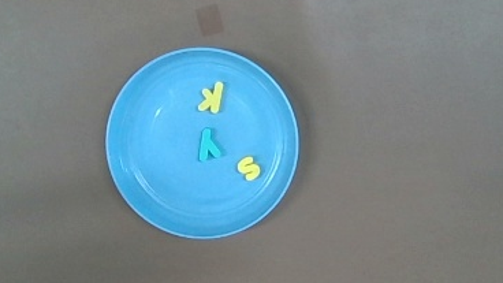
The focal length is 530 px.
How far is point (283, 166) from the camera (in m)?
0.55
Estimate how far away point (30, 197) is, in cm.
57.5
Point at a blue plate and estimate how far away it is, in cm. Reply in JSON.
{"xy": [144, 179], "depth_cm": 56.2}
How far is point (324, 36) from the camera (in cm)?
55.9
